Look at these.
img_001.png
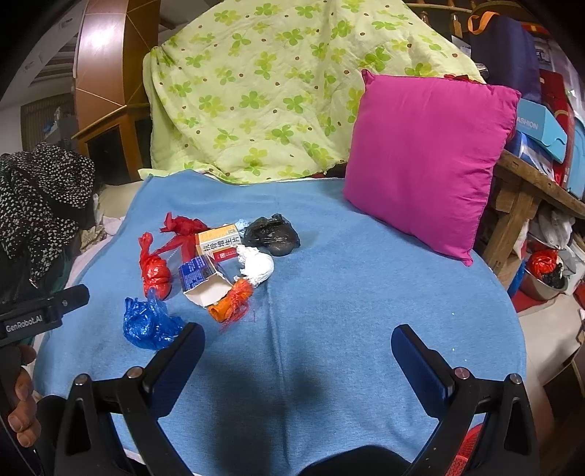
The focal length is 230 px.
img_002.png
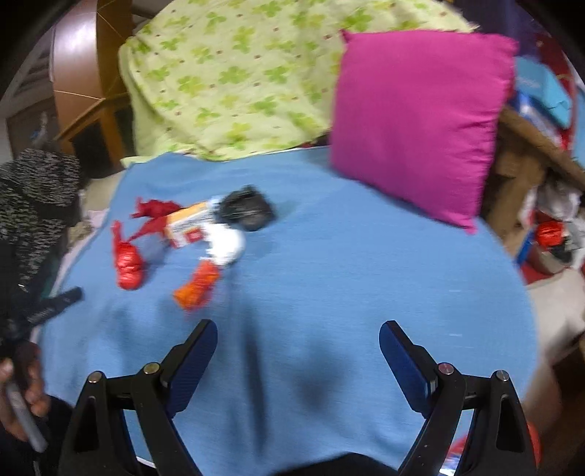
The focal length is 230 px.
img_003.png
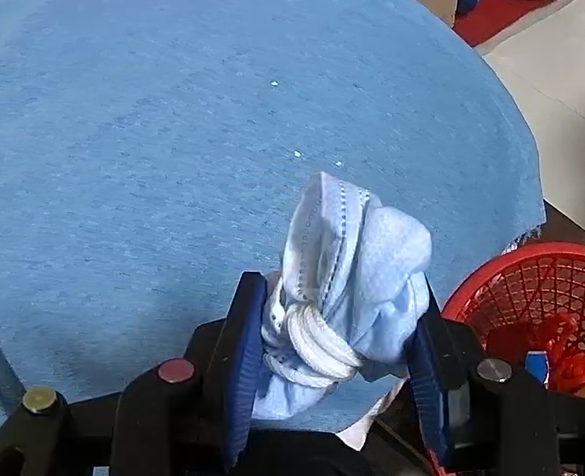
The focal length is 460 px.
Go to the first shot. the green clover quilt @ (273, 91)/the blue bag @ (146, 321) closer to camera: The blue bag.
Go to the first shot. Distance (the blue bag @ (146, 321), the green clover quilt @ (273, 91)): 100.6 centimeters.
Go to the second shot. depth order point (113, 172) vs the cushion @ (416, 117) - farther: Point (113, 172).
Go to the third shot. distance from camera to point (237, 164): 27.9 centimeters.
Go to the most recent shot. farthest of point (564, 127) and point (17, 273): Point (564, 127).
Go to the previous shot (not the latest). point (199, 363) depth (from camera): 8.6 centimeters.
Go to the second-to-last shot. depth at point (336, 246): 31.1 centimeters.
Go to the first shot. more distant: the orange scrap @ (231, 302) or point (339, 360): The orange scrap @ (231, 302).
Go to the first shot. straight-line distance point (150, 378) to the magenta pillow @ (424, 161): 43.7 centimeters.
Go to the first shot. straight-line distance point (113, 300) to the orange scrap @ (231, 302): 26.5 centimeters.
